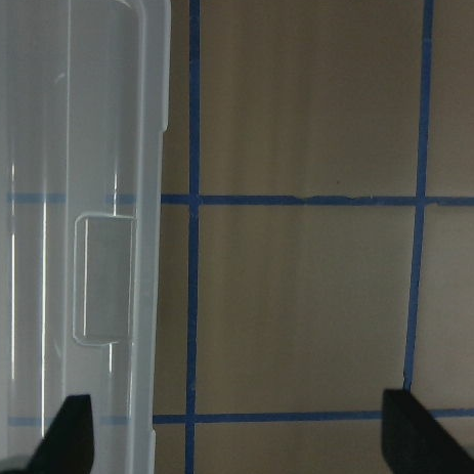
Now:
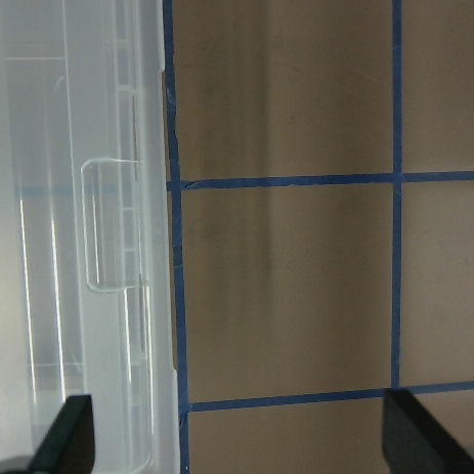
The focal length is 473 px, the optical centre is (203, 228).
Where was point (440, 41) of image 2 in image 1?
[241, 56]
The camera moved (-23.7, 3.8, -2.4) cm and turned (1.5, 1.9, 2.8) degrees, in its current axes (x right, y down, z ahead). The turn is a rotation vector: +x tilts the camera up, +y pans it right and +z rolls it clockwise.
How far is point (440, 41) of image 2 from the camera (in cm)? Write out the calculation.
Same point in image 1: (241, 56)
Lens distortion: small
With the camera's turn undone = (241, 56) rotated by (-1.5, -1.9, -2.8) degrees = (217, 69)
Parallax in x = 217 - 440 = -223 px
Pixels from centre = 217 - 203 = 14 px
Depth = (focal length × move right - pixels from centre × move ahead) / parallax = (473 × (-23.7) - 14 × (-2.4)) / (-223) = (-11210.1 - (-33.6)) / (-223) = -11176.5 / (-223) = 50.1 cm
